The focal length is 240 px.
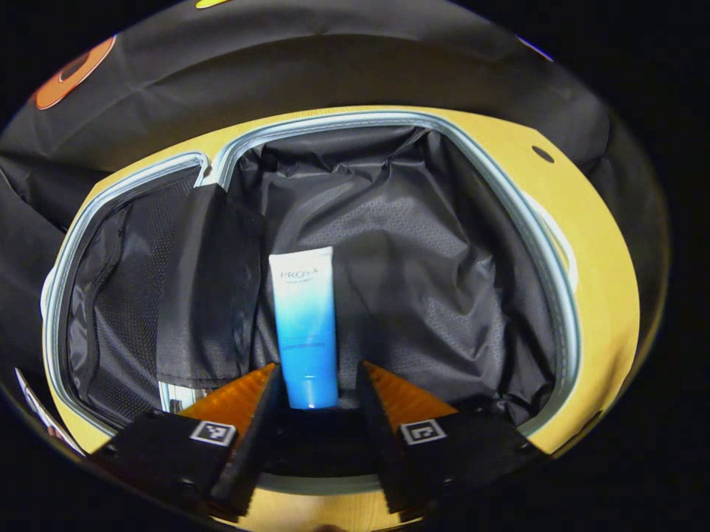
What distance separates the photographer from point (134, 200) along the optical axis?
0.170 m

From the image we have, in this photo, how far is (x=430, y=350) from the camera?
15.3 centimetres

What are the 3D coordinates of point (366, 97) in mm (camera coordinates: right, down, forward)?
(32, -319, 295)

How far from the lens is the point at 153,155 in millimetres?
268

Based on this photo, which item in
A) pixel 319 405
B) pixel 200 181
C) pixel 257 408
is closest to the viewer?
pixel 257 408

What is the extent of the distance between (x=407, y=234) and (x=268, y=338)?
0.467 ft

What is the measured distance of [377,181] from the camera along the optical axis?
0.207 m

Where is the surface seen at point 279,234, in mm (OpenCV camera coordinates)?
(-61, -29, 182)

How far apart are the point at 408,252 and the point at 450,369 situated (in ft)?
0.354

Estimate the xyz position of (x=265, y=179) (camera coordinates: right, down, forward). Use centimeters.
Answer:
(-8.4, -9.6, 20.2)

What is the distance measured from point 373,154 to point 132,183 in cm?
26.6

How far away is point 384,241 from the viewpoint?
0.188 meters

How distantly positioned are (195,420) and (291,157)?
231 millimetres

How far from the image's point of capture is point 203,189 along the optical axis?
13.3cm

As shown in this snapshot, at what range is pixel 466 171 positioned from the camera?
0.169 m

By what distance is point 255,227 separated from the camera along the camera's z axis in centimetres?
17.7

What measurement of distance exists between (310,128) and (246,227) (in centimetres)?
11.8

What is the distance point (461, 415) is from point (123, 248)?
1.031 feet

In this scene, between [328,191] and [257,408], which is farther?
[328,191]

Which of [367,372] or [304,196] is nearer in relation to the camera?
[367,372]

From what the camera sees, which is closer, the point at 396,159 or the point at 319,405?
the point at 319,405

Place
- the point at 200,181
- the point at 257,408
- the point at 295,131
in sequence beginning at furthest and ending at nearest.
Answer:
the point at 295,131 → the point at 200,181 → the point at 257,408

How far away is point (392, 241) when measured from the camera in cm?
18.8
